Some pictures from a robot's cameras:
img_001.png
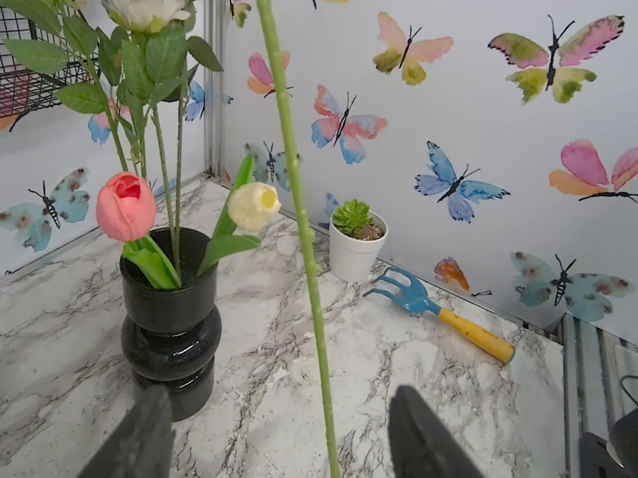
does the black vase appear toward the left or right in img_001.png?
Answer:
left
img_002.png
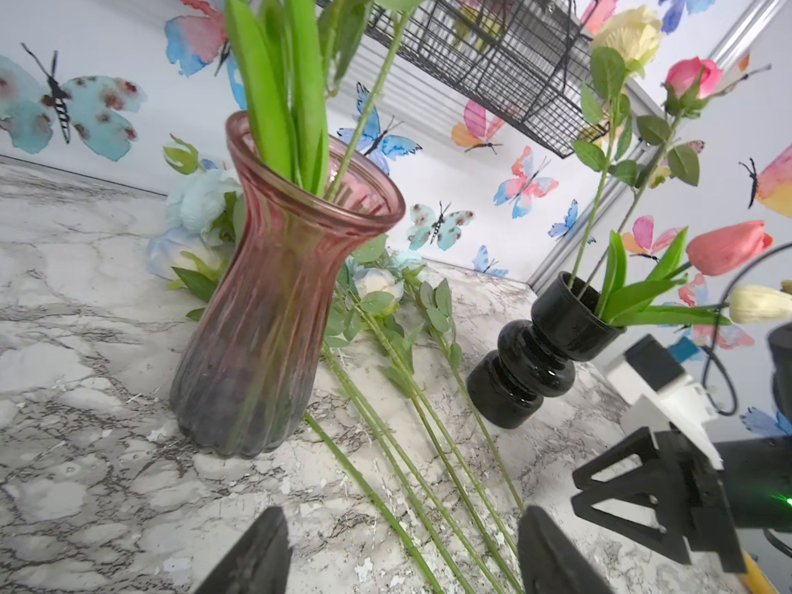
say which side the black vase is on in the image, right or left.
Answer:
right
